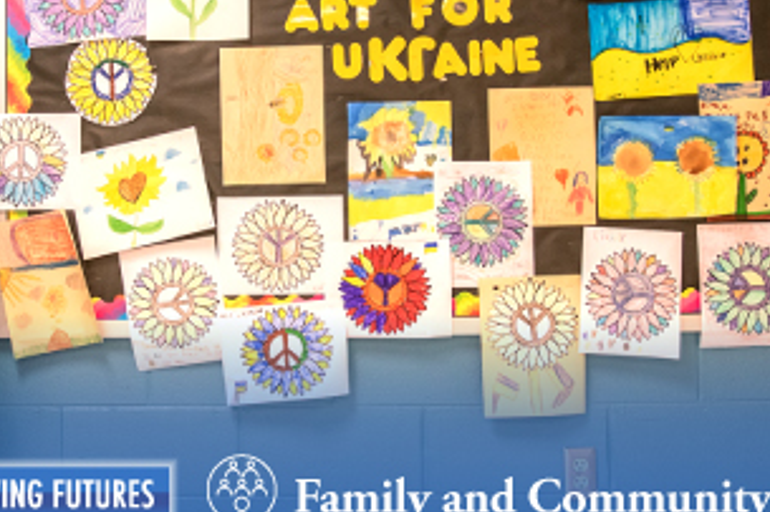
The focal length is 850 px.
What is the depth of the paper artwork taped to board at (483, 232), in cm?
182.9
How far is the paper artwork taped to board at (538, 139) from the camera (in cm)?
183.0
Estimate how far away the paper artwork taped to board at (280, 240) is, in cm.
183.8
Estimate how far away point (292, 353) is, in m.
1.838
